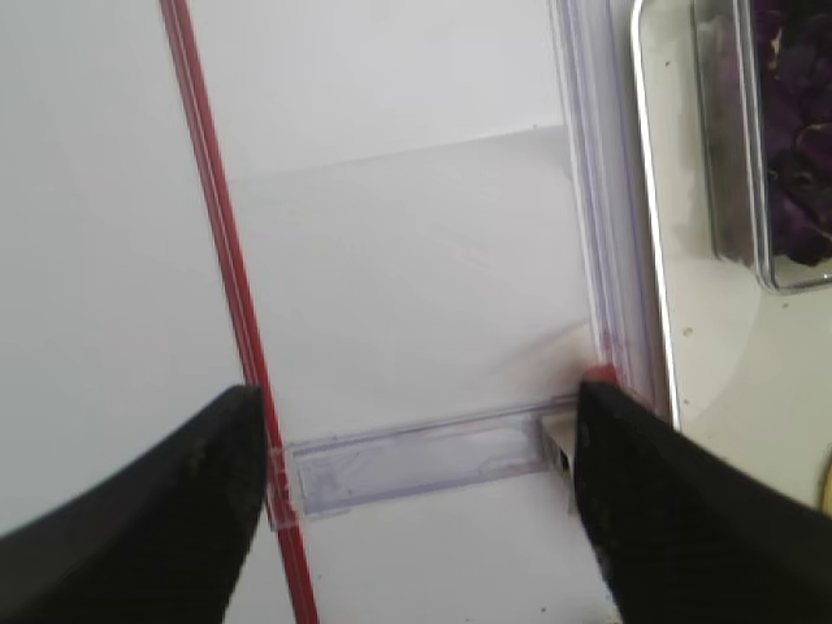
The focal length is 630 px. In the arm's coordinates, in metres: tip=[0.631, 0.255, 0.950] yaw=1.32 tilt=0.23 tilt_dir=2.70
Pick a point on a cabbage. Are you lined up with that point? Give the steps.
Cabbage: at (793, 29)
Where the gripper would land: (400, 286)
Gap right in the image ≈ 0.159 m
Gap up in the image ≈ 0.107 m
Image right, in the arm's axes = (cos(yaw), sin(yaw)) = (cos(1.32), sin(1.32)) = (0.248, 0.969)
Image up, in the arm's axes = (-sin(yaw), cos(yaw)) = (-0.969, 0.248)
Move = gap right × image right + gap up × image up = 0.159 × (0.248, 0.969) + 0.107 × (-0.969, 0.248) = (-0.064, 0.181) m
Goal = tip + move = (0.631, 0.255) + (-0.064, 0.181) = (0.567, 0.436) m
Length of the move = √((-0.064)² + 0.181²) = 0.192 m
Lined up (within 0.02 m)? 0.192 ≥ 0.02, so no
